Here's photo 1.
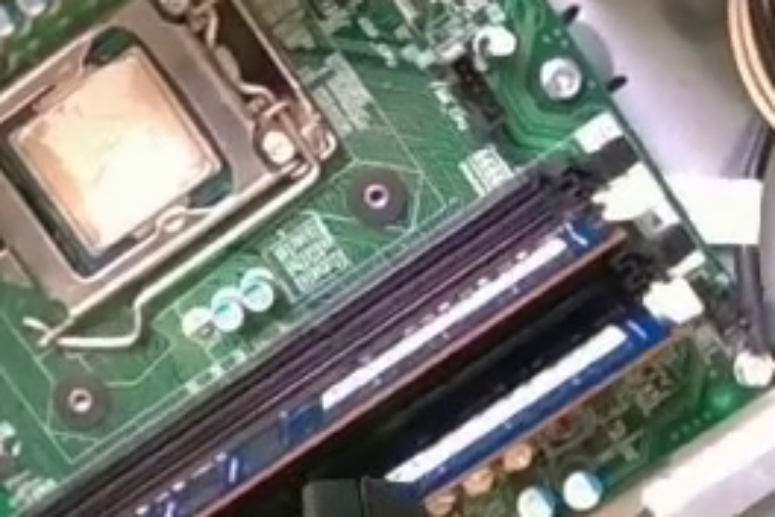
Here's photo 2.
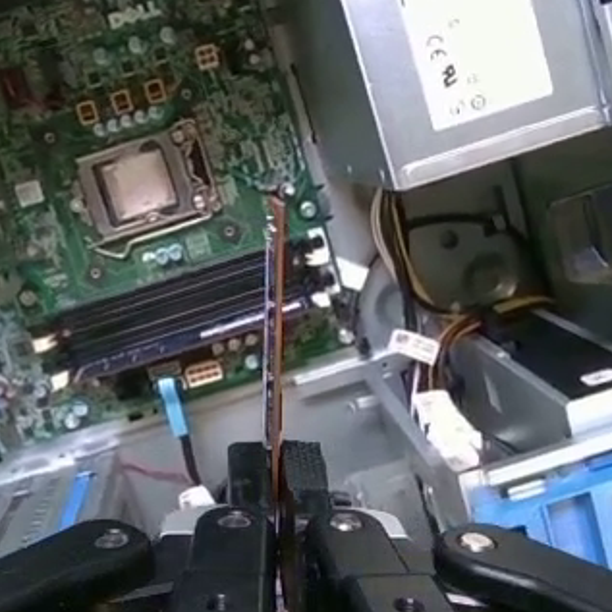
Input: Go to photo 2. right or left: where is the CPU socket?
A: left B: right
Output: A
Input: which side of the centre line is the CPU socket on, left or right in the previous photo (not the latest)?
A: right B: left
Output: B
